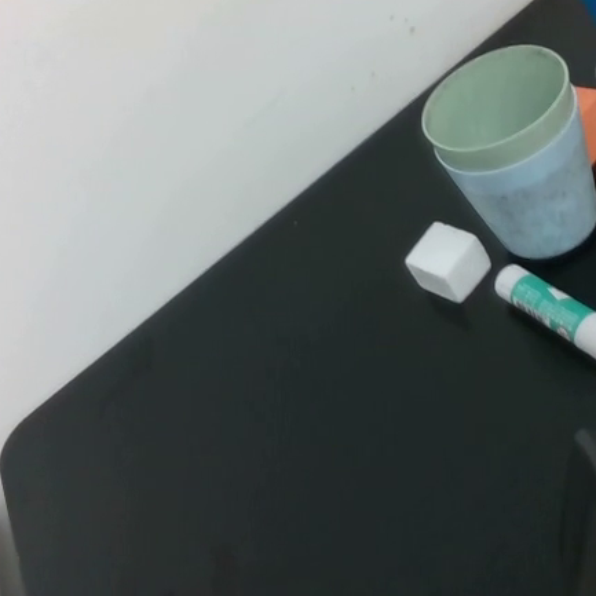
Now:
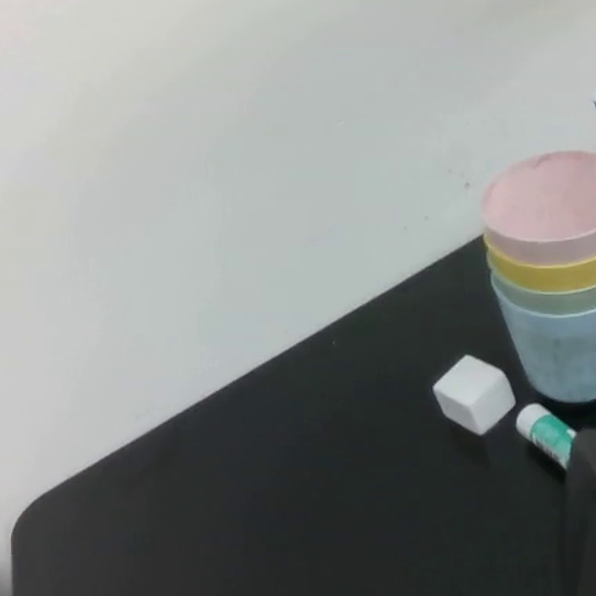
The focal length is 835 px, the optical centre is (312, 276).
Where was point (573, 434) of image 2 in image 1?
[554, 292]
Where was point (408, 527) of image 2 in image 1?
[398, 409]
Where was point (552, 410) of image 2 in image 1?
[529, 269]
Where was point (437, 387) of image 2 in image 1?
[409, 261]
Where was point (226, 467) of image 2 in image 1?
[204, 370]
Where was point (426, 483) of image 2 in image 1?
[410, 361]
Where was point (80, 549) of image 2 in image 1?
[71, 473]
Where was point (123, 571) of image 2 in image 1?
[118, 490]
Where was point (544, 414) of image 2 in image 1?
[523, 276]
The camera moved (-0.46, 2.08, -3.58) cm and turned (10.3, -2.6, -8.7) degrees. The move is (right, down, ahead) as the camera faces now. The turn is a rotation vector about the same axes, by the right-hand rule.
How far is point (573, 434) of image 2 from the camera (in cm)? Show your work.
Match in image 1: (554, 292)
Lens distortion: small
Corrected for the turn = (554, 292) rotated by (-10.3, 2.6, 8.7) degrees = (585, 486)
Disparity in y = 486 − 434 = 52 px
Pixels from centre = 486 − 276 = 210 px
Depth = (focal length × move down − pixels from centre × move ahead) ÷ disparity = (835 × 2.08 − 210 × (-3.58)) ÷ 52 = (1736.8 − (-751.8)) ÷ 52 = 2488.6 ÷ 52 = 47.9 cm
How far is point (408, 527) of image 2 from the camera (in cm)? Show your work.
Match in image 1: (398, 409)
Lens distortion: small
Corrected for the turn = (398, 409) rotated by (-10.3, 2.6, 8.7) degrees = (407, 585)
Disparity in y = 585 − 527 = 58 px
Pixels from centre = 585 − 276 = 309 px
Depth = (focal length × move down − pixels from centre × move ahead) ÷ disparity = (835 × 2.08 − 309 × (-3.58)) ÷ 58 = (1736.8 − (-1106.22)) ÷ 58 = 2843.02 ÷ 58 = 49.0 cm
